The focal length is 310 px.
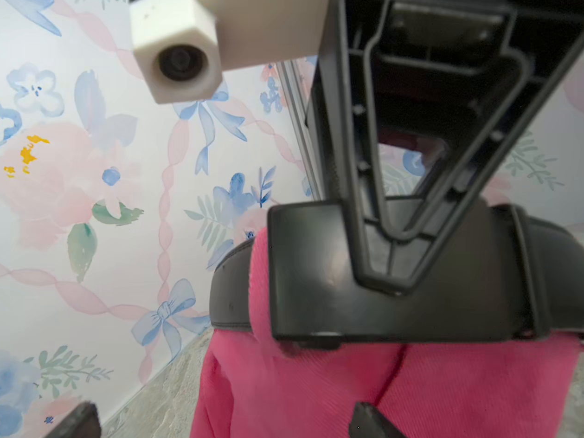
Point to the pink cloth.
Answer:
[307,419]

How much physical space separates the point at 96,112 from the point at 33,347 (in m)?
0.365

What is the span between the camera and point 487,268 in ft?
0.338

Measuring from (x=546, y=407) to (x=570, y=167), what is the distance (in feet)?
2.059

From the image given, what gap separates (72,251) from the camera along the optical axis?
438 millimetres

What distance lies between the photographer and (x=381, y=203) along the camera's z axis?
9.7 cm

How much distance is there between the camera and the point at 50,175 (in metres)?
0.416

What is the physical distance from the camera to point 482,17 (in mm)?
98

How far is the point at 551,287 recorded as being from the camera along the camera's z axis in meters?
0.112

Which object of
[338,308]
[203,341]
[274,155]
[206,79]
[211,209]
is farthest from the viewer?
[274,155]

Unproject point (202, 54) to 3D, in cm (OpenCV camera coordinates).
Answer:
(-3.5, -5.8, 11.8)

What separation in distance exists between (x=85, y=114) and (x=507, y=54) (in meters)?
0.541

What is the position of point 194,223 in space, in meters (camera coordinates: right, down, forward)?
(-0.202, 0.009, 0.613)

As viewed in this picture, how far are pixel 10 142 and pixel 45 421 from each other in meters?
0.403

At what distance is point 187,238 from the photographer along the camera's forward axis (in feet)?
1.966

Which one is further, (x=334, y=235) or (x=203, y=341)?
(x=203, y=341)

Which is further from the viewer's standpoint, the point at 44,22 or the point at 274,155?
the point at 274,155

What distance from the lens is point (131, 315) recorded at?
511 millimetres
